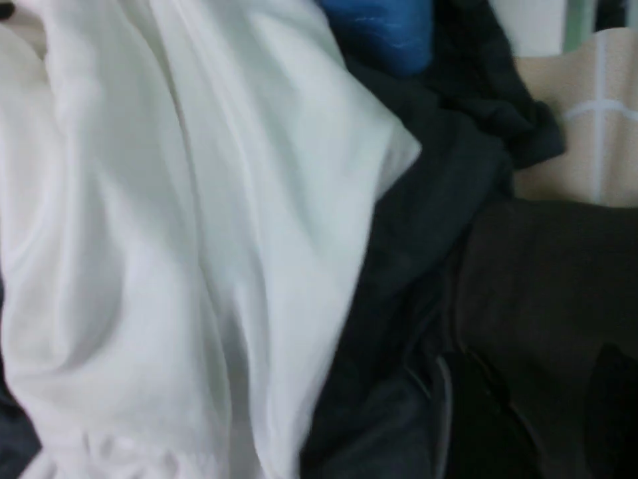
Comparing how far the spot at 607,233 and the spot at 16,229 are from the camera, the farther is the spot at 607,233.
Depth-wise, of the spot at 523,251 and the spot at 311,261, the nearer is the spot at 311,261.
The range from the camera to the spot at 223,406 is 15.3cm.
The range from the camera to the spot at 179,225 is 13.9cm.
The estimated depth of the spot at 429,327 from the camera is 20.0cm.
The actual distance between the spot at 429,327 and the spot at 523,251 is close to 4.2cm.
